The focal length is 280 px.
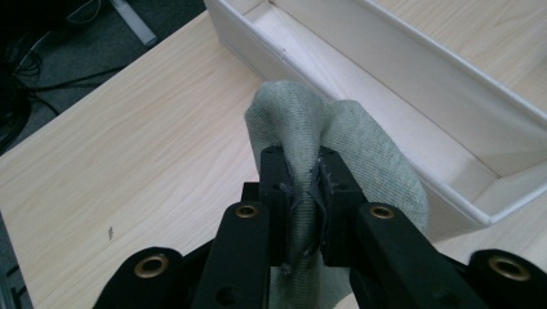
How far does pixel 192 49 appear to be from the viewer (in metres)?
0.430

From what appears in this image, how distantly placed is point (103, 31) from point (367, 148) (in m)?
1.740

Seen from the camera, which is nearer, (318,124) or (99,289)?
(318,124)

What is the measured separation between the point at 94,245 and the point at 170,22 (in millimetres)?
1342

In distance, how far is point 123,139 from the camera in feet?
1.265

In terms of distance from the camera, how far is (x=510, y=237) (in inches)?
10.69

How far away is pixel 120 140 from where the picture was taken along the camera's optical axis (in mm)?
386

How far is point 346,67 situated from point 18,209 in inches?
18.54

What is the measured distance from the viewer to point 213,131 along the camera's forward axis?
0.369 m

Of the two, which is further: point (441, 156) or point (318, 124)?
point (441, 156)

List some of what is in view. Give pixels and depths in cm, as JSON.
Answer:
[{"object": "grey-green cloth", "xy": [365, 153], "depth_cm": 11.4}]

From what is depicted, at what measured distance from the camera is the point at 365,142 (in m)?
0.117

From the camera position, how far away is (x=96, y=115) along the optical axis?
41.0cm

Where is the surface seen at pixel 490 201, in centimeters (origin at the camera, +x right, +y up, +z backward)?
(18.9, -4.1, -24.2)

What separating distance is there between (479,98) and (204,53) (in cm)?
35.3

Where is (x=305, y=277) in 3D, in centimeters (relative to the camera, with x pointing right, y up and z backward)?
(1.0, -4.0, -9.1)

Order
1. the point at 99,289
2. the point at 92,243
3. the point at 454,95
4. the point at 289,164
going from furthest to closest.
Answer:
the point at 92,243
the point at 99,289
the point at 454,95
the point at 289,164

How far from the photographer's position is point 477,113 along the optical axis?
0.844ft
